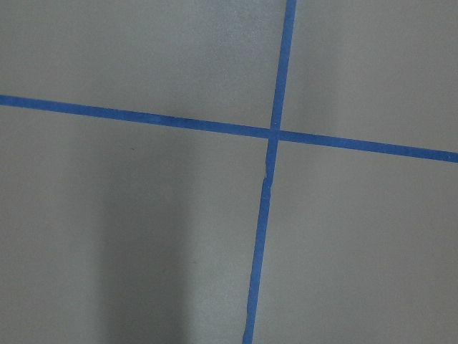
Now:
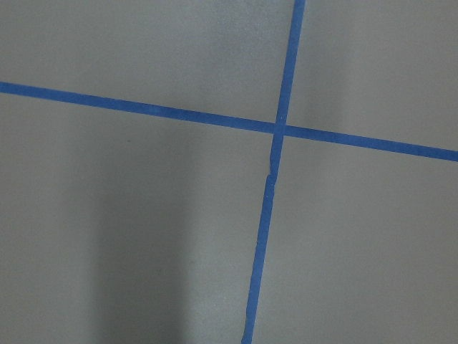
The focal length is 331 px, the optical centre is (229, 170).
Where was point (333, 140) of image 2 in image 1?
[325, 143]
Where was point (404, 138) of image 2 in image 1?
[392, 140]
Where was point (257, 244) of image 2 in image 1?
[255, 244]
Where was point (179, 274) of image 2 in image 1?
[182, 274]
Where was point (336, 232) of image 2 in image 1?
[330, 230]
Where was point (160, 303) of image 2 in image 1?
[165, 302]
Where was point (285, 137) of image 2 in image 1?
[279, 141]
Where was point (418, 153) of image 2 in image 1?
[406, 153]
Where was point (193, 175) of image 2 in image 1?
[193, 180]
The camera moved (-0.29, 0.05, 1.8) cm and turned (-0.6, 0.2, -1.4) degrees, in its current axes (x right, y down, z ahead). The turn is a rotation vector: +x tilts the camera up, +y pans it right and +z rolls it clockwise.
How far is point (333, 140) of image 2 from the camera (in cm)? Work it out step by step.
Match in image 1: (325, 143)
Lens distortion: small
With the camera's turn undone = (325, 143) rotated by (0.6, -0.2, 1.4) degrees = (325, 142)
Parallax in x = 325 - 333 = -8 px, too small to triangulate
Estimated depth ≈ 31.6 cm
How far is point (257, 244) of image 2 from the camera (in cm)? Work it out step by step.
Match in image 1: (255, 244)
Lens distortion: small
With the camera's turn undone = (255, 244) rotated by (0.6, -0.2, 1.4) degrees = (252, 241)
Parallax in x = 252 - 257 = -5 px, too small to triangulate
Estimated depth ≈ 32.0 cm
